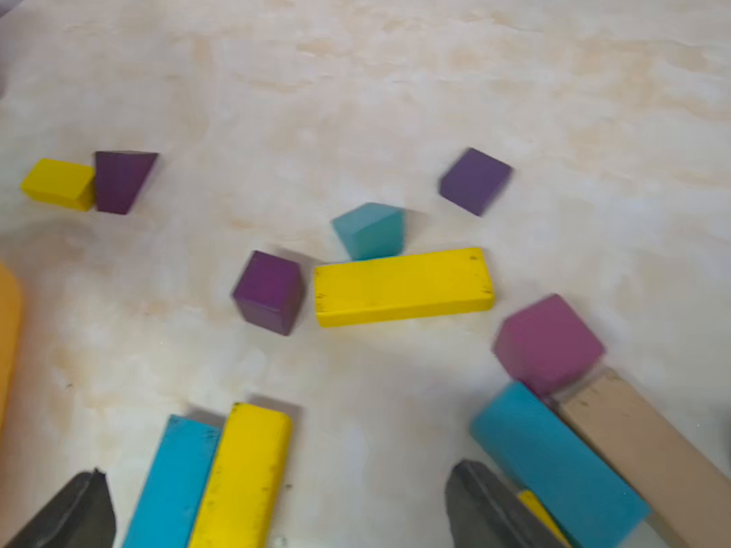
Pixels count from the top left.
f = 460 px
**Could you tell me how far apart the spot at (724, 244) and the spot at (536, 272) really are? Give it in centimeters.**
9.2 centimeters

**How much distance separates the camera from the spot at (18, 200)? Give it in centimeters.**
31.4 centimeters

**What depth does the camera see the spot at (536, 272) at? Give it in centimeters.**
26.9 centimeters

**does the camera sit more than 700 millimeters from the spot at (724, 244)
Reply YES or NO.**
NO

